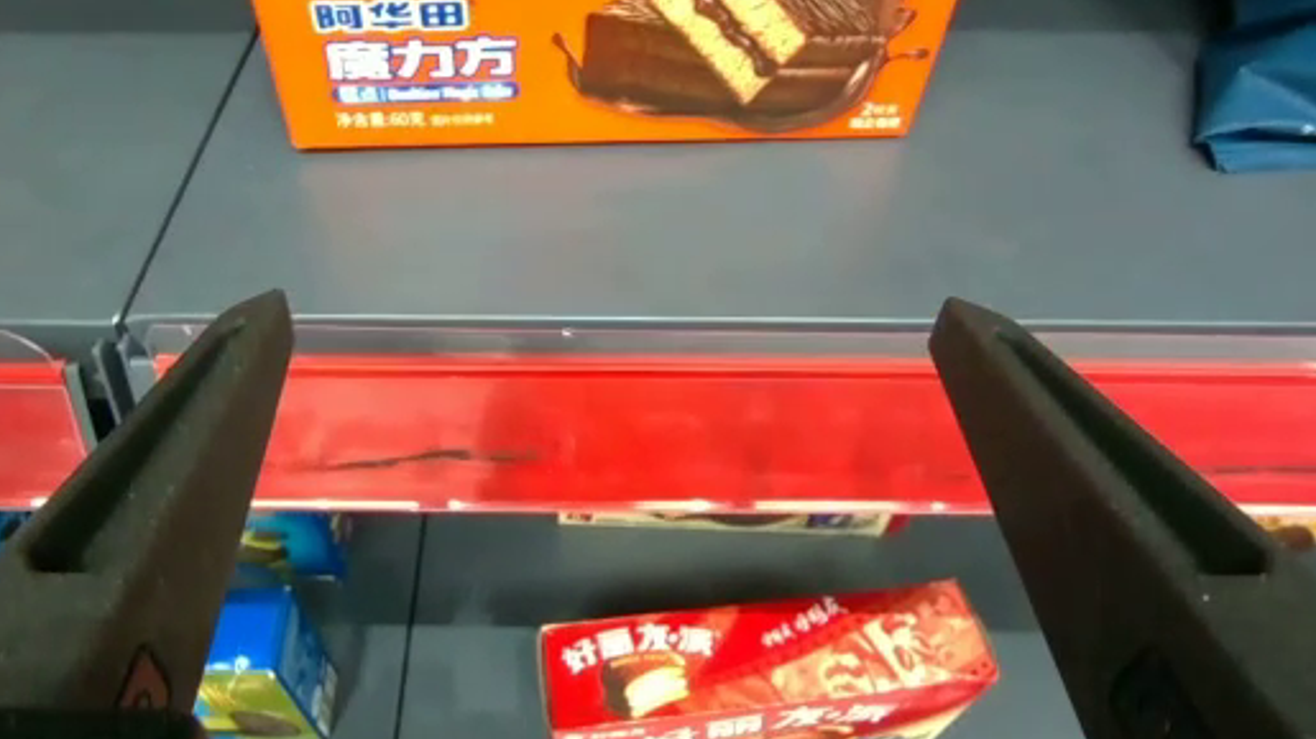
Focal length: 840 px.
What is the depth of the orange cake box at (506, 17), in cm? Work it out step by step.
True size ~ 17.3 cm
Endpoints: (259, 17), (949, 17)
Size in the image = 949 - 259 = 690 px
Distance from the camera = focal length * true size / size in the image = 840 * 17.3 / 690 = 21.1 cm
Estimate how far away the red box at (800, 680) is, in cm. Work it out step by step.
True size ~ 23.8 cm
Endpoints: (549, 709), (993, 658)
Size in the image = sqrt((993 - 549)**2 + (709 - 658)**2) = 447 px
Distance from the camera = focal length * true size / size in the image = 840 * 23.8 / 447 = 44.7 cm
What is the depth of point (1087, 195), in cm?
22.3
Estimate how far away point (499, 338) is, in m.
0.194
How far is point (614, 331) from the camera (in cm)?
19.2
